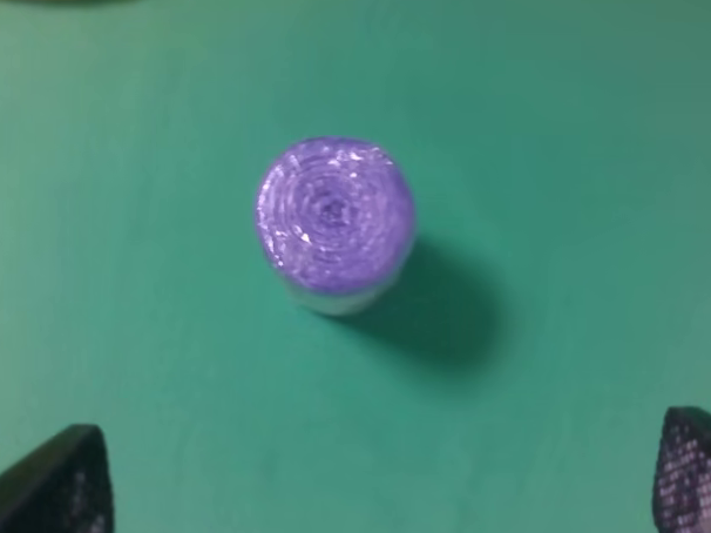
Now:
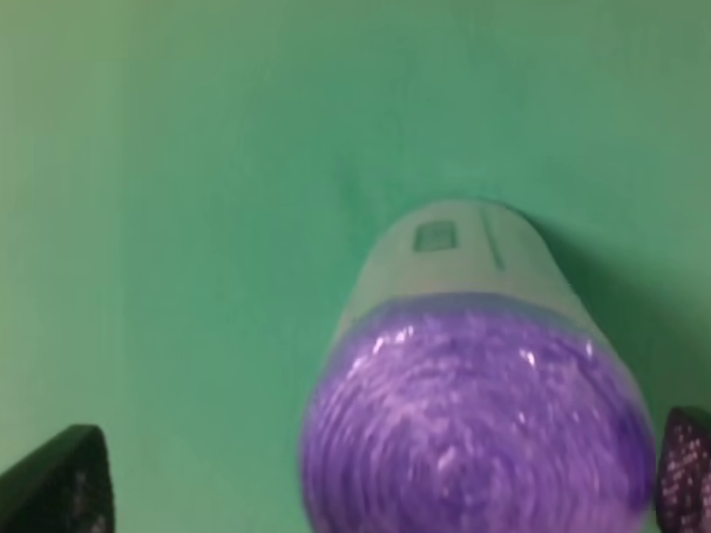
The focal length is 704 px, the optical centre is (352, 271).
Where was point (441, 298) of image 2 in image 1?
[320, 138]
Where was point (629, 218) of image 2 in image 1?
[430, 212]
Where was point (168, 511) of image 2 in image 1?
[130, 414]
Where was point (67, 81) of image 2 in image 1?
[101, 131]
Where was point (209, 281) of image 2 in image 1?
[177, 249]
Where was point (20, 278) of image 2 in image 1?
[48, 248]
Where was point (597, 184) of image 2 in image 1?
[411, 193]
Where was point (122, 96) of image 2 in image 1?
[135, 140]
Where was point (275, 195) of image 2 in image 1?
[224, 197]
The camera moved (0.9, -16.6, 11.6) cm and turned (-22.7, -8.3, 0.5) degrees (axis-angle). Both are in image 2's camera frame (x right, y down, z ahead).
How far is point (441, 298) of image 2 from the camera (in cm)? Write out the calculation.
Match in image 1: (320, 138)
Lens distortion: small
Corrected for the turn = (320, 138) rotated by (22.7, 8.3, -0.5) degrees = (424, -195)
Shift in y = -195 − 298 = -493 px
Pixels from centre = -195 − 271 = -466 px
Depth = (focal length × move down − pixels from centre × move ahead) / shift = (704 × (-16.6) − (-466) × 11.6) / (-493) = (-11686.4 − (-5405.6)) / (-493) = -6280.8 / (-493) = 12.7 cm
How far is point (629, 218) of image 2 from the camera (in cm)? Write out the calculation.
Match in image 1: (430, 212)
Lens distortion: small
Corrected for the turn = (430, 212) rotated by (22.7, 8.3, -0.5) degrees = (552, -104)
Shift in y = -104 − 218 = -322 px
Pixels from centre = -104 − 271 = -375 px
Depth = (focal length × move down − pixels from centre × move ahead) / shift = (704 × (-16.6) − (-375) × 11.6) / (-322) = (-11686.4 − (-4350)) / (-322) = -7336.4 / (-322) = 22.8 cm
